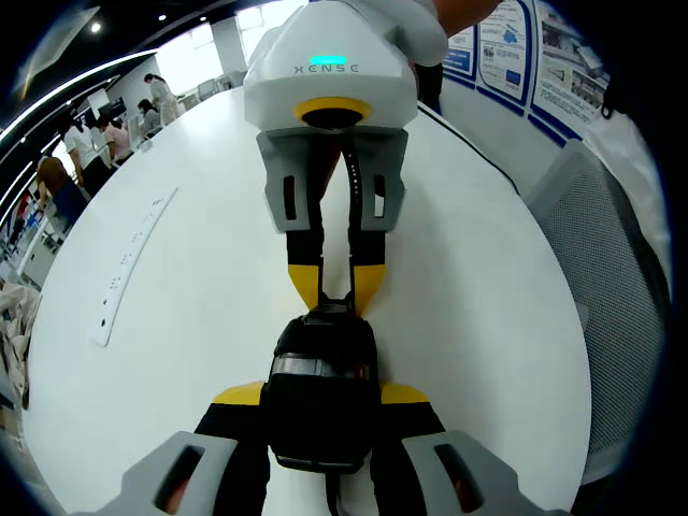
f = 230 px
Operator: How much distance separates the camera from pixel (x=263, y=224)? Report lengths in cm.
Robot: The camera is 24.3 cm from pixel (x=263, y=224).
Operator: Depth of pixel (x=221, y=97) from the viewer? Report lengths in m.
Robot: About 0.982 m.
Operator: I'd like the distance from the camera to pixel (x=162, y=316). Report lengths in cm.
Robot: 18.8 cm or so.
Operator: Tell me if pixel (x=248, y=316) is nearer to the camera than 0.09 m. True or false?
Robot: false
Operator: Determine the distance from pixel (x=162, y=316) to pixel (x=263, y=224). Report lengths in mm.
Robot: Estimated: 152 mm.
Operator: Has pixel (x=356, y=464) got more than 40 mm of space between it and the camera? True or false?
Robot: true
